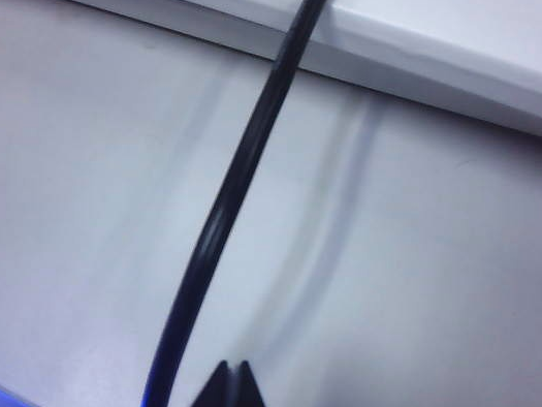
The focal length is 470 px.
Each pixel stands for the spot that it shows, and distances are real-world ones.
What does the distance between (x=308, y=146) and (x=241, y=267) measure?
0.05m

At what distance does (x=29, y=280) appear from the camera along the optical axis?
16.6 cm

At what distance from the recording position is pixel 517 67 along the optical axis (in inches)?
5.06

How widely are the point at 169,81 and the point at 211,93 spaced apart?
0.064 feet

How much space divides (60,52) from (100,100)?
0.115ft

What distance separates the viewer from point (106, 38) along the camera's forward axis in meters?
0.21

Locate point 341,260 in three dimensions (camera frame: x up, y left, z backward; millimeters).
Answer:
(-20, -24, -161)

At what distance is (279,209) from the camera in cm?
16.7

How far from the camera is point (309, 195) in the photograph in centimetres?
17.0

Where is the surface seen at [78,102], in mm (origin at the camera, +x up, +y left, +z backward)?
(42, 80, -196)

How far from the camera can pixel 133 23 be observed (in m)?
0.21

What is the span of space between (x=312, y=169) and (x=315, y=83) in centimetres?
3.9

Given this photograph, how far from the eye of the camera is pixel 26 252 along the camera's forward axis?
0.558 feet

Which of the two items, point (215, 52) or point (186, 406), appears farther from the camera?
point (215, 52)

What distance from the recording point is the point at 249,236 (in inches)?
6.45

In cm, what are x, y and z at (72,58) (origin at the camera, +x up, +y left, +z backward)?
(6.4, 8.7, -20.6)

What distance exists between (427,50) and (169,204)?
0.333 feet

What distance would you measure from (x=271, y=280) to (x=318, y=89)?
79 millimetres

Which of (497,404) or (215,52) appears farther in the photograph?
(215,52)

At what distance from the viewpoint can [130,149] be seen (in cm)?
18.5
